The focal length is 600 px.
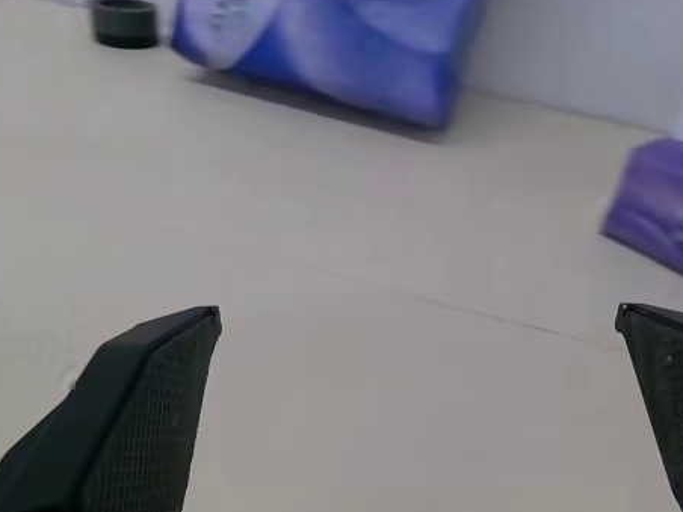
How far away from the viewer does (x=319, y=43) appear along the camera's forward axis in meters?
0.467

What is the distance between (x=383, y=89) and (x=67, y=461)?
42.9 centimetres

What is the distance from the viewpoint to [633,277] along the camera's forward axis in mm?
345

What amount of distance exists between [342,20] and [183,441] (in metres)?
0.429

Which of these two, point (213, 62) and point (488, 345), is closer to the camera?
point (488, 345)

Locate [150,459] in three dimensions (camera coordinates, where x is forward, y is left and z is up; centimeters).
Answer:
(7.3, 2.3, -2.5)

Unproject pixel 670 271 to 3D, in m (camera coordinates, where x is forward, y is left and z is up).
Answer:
(0.354, -0.199, -0.009)

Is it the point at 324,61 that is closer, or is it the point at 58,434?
the point at 58,434

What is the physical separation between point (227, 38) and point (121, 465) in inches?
18.57

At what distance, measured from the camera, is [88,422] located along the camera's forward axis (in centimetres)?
6.5

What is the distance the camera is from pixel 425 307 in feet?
0.951

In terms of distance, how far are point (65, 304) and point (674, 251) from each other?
0.329 meters

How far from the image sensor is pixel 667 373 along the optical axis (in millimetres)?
88

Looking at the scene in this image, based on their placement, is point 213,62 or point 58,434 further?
point 213,62

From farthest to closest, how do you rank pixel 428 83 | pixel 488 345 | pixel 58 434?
pixel 428 83 → pixel 488 345 → pixel 58 434

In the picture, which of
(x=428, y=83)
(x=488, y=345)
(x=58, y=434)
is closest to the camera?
(x=58, y=434)

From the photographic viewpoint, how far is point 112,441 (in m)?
0.064

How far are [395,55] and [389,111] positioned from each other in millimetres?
42

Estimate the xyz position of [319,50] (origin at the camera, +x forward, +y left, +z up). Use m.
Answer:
(0.468, 0.017, 0.160)

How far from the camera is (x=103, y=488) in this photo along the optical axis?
62mm

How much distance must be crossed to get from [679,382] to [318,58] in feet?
1.401

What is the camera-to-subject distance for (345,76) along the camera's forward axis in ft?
1.527

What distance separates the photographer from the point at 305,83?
0.477 m
